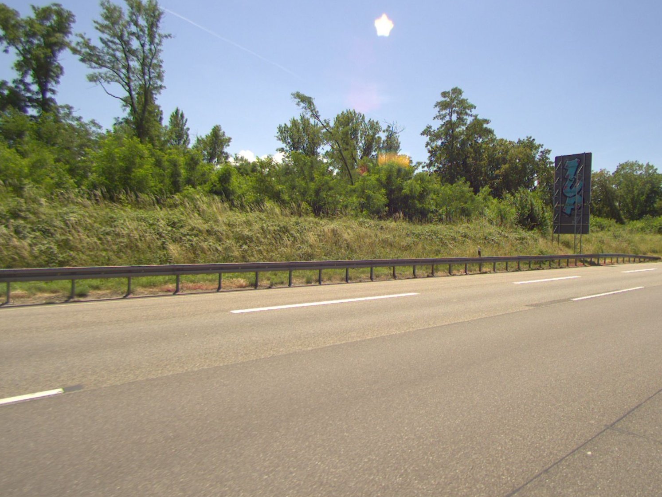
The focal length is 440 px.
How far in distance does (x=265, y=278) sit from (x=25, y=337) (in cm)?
918

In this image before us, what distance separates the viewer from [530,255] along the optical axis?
26061mm

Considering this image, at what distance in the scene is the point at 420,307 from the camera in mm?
10154

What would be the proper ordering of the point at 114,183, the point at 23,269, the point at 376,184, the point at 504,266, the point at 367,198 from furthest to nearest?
the point at 376,184 > the point at 367,198 > the point at 504,266 > the point at 114,183 > the point at 23,269

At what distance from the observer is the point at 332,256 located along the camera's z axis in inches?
765

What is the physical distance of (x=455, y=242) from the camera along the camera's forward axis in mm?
25732

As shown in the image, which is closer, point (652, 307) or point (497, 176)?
point (652, 307)

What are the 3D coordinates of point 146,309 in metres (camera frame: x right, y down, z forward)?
(-4.05, 1.30, 10.01)

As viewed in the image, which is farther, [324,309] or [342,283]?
[342,283]

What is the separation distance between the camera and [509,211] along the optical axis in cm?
3853

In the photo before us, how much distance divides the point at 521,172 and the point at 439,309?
200 ft

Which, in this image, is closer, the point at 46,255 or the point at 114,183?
the point at 46,255

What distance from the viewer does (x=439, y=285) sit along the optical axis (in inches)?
618

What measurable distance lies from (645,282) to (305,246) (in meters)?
13.4

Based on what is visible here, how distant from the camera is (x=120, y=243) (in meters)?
14.9

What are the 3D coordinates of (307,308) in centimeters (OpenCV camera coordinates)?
(-53, 132, 1017)

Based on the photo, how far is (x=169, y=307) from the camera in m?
10.4

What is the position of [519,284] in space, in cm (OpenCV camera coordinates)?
(694, 127, 1582)

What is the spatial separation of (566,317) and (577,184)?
3150cm

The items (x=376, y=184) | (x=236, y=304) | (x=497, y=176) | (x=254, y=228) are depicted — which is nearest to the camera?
(x=236, y=304)

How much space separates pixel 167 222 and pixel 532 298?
13039 millimetres

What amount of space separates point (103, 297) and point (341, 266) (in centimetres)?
820

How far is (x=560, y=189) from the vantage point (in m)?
36.2
